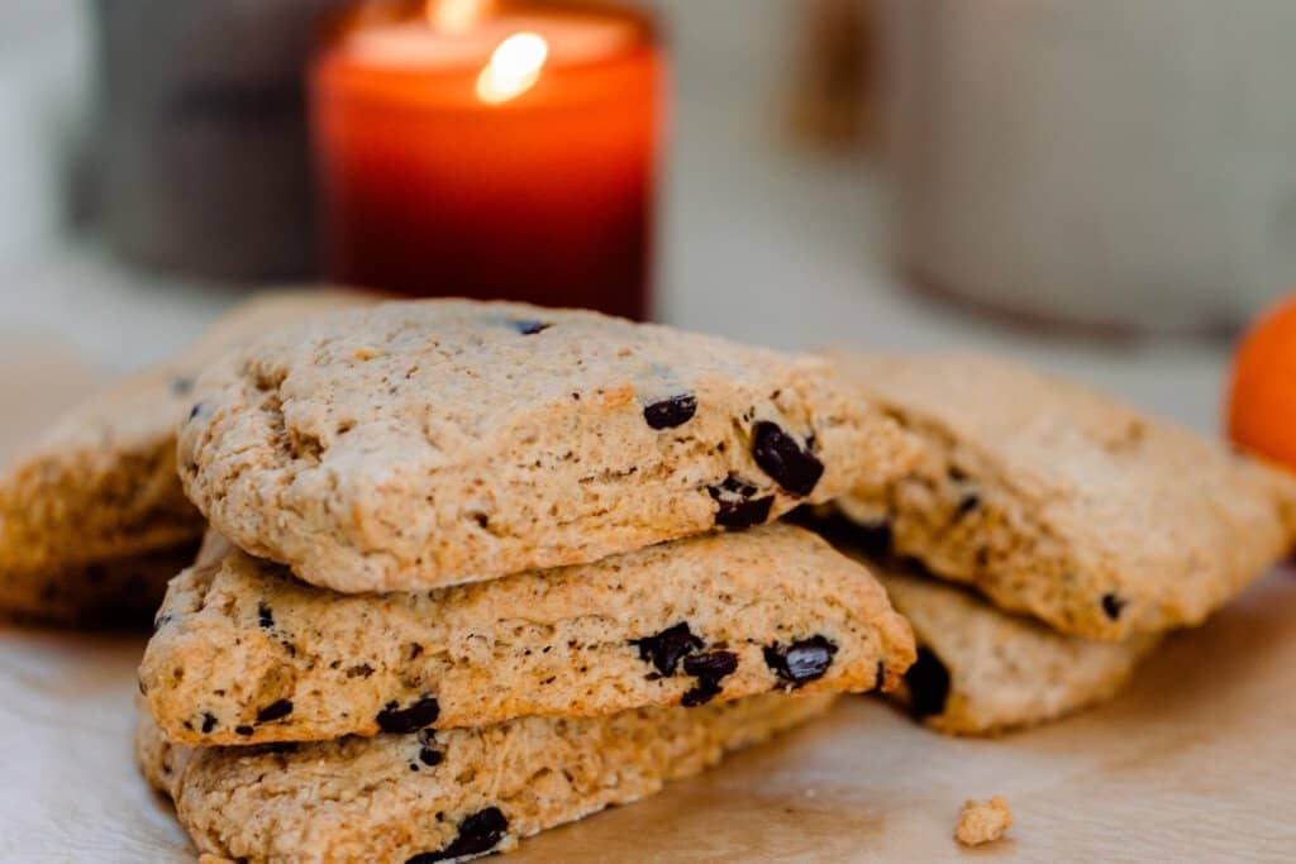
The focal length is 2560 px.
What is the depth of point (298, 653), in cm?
32.5
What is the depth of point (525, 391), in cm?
33.3
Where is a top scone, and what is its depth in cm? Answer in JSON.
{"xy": [510, 439], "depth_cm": 32.6}
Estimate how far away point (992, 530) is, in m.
0.372
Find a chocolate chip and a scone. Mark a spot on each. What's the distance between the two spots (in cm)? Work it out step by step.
Chocolate chip: at (801, 659), depth ≈ 34.5 cm
Scone: at (519, 639), depth ≈ 33.3 cm
Offset in the image plane ≈ 3.8 cm
Depth offset = 34.5 − 33.3 = 1.2 cm
Straight-line distance = √(offset in the image plane² + depth offset²) = √(3.8² + 1.2²) = 4.0 cm
